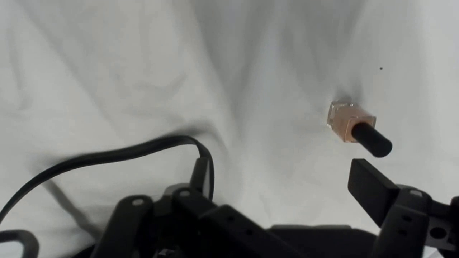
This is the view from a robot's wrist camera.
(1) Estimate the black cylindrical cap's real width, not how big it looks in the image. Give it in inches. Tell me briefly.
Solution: Something like 0.7 inches.
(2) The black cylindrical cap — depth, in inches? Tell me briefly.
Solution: About 8.7 inches from the camera.
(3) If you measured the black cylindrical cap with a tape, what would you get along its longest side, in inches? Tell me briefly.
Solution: It's about 1.5 inches long.
